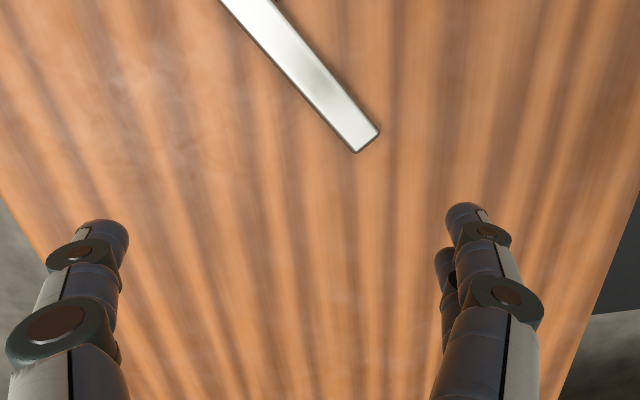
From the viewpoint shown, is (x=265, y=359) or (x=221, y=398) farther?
(x=221, y=398)

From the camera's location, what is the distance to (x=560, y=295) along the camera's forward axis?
1.446 ft

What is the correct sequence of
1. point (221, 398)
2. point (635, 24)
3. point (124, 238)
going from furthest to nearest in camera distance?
point (221, 398)
point (635, 24)
point (124, 238)

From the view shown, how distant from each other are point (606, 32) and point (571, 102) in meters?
0.062

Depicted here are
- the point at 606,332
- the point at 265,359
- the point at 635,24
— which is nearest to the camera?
the point at 635,24

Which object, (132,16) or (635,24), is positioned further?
(635,24)

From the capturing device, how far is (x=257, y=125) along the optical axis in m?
0.311

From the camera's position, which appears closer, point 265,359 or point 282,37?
point 282,37

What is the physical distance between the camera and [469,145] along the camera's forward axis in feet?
1.091

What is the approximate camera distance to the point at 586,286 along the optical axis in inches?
17.15

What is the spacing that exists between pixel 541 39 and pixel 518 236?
21.9 cm

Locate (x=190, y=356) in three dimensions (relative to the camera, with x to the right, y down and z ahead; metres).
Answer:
(-0.184, 0.222, 0.454)

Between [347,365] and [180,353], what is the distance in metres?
0.242

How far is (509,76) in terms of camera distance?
0.994 ft

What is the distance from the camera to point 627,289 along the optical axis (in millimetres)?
1527

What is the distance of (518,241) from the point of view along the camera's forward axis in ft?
1.292

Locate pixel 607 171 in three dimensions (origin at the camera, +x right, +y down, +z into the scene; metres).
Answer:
(0.320, -0.032, 0.356)

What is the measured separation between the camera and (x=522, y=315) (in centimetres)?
6.6

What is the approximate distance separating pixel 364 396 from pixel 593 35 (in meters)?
0.552

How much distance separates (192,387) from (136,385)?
81 millimetres

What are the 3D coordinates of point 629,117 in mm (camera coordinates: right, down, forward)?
(318, -85, 329)

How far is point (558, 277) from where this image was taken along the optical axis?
42.5 cm

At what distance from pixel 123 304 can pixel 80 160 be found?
0.192 meters
